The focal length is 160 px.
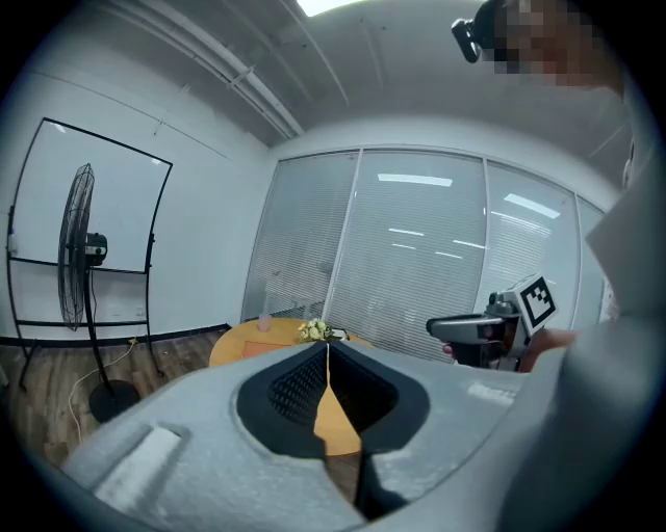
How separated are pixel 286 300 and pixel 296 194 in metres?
1.16

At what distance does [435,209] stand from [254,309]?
6.983 ft

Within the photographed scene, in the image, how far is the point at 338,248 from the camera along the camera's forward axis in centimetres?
134.7

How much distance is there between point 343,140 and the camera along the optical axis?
1.45 metres

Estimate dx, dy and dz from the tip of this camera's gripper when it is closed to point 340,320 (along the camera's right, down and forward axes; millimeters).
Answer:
(65, 442, 1184)

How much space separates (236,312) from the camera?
183.9cm

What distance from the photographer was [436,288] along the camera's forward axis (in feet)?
3.33

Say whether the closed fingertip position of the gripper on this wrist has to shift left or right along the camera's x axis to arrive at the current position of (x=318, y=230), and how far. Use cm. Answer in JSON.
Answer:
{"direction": "left", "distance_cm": 13.5}

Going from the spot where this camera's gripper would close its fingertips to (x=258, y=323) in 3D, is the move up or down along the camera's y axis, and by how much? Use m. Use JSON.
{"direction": "down", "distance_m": 0.329}

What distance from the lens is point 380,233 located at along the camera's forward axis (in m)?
1.23

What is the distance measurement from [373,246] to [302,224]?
0.76m

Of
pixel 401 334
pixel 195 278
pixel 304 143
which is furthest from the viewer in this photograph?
pixel 304 143

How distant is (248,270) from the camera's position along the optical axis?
1836 mm

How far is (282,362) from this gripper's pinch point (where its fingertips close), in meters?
0.05

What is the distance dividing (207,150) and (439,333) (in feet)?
7.49

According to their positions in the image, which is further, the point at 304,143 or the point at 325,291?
the point at 304,143

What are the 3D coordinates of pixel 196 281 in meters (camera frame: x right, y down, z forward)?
(-1.544, 0.207, 1.448)

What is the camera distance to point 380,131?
1.28 meters

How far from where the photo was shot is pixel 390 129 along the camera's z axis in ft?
4.06

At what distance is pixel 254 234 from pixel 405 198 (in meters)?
1.73

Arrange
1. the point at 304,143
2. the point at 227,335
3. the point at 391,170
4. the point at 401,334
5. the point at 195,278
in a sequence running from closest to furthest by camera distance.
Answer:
the point at 227,335
the point at 401,334
the point at 391,170
the point at 195,278
the point at 304,143

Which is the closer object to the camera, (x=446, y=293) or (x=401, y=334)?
(x=446, y=293)

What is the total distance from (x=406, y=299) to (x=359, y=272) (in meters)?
0.42

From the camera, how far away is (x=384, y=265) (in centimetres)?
119.4

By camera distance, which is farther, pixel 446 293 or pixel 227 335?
pixel 446 293

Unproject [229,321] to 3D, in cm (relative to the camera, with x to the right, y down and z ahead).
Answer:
(-143.2, 82.2, 188.5)

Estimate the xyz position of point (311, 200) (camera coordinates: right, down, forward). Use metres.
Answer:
(-0.213, -0.655, 1.553)
